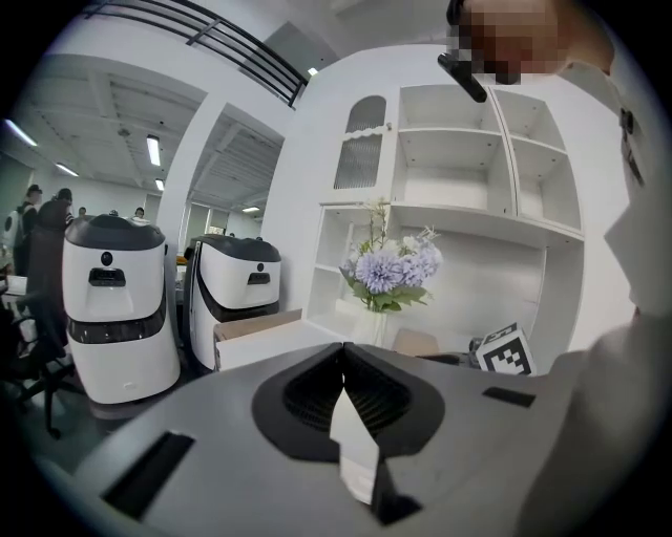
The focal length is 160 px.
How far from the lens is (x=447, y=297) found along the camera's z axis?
0.62 metres

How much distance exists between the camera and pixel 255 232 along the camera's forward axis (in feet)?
17.50

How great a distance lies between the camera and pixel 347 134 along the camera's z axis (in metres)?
0.59

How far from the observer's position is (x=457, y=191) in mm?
582

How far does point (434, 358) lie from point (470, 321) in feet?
1.65

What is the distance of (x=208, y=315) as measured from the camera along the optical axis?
744mm

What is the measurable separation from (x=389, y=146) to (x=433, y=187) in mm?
307

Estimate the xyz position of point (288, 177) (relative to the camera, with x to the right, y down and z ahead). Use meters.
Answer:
(-0.484, -0.868, 1.383)

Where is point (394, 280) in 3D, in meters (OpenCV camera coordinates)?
(0.074, 0.018, 0.201)

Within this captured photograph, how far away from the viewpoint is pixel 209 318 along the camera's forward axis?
2.434 ft

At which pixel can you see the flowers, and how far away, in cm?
(393, 271), 20.0 cm

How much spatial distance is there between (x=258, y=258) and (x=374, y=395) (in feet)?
3.30

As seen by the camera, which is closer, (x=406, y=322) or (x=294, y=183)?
(x=406, y=322)

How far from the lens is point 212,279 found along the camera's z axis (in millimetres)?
759

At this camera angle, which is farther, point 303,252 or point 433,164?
point 303,252

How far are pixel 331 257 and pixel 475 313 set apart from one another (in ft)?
2.31

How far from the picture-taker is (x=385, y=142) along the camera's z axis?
501 mm

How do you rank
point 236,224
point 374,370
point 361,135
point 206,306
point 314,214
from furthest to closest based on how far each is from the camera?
point 236,224, point 314,214, point 206,306, point 361,135, point 374,370
